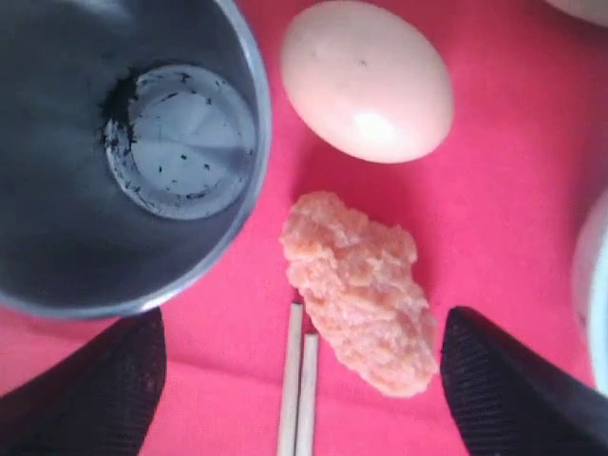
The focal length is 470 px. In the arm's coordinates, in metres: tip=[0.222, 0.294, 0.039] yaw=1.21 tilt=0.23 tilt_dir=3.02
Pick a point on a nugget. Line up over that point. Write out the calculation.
Nugget: at (359, 290)
Spot straight below the gripper: (311, 299)
Gap right in the image: about 0.015 m
Gap up in the image: about 0.005 m
Image right, in the arm's axes = (cos(yaw), sin(yaw)) = (cos(1.21), sin(1.21)) = (0.353, 0.936)
Image up, in the arm's axes = (-sin(yaw), cos(yaw)) = (-0.936, 0.353)
Move = gap right * image right + gap up * image up = 0.015 * (0.353, 0.936) + 0.005 * (-0.936, 0.353) = (0.001, 0.016) m
New position = tip + move = (0.222, 0.294) + (0.001, 0.016) = (0.223, 0.310) m
Distance to move = sqrt(0.001^2 + 0.016^2) = 0.016 m
Already lined up (within 0.02 m)? 0.016 < 0.02, so yes
